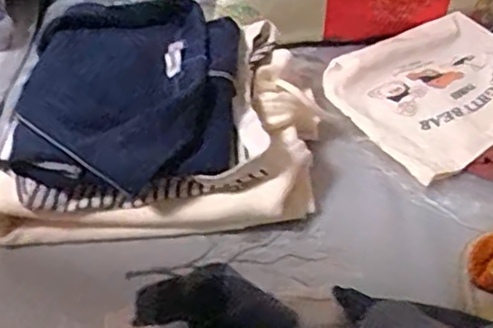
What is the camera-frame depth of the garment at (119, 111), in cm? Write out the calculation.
Edges: (0, 160), (236, 159)
Actual size across the view ≈ 24.1 cm
Size in pixels = √((236 − 0)² + (160 − 159)²) = 236 px
Focal length ≈ 660 px
Distance from the camera = focal length × actual size / size in pixels = 660 × 24.1 / 236 = 67.4 cm
